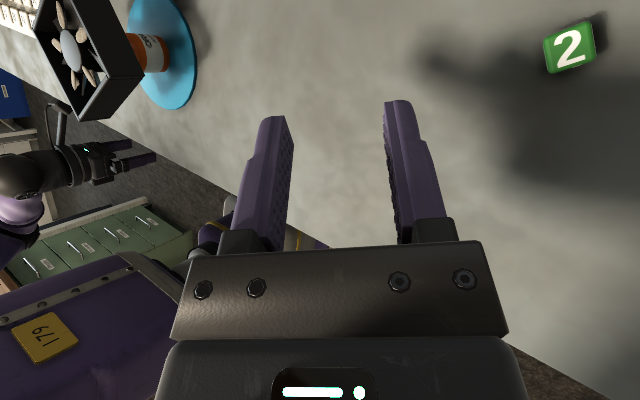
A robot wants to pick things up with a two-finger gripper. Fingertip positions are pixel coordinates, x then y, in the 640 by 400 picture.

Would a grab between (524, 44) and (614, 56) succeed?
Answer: Yes

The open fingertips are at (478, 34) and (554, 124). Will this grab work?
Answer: No

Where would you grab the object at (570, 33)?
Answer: [[516, 68], [628, 27]]

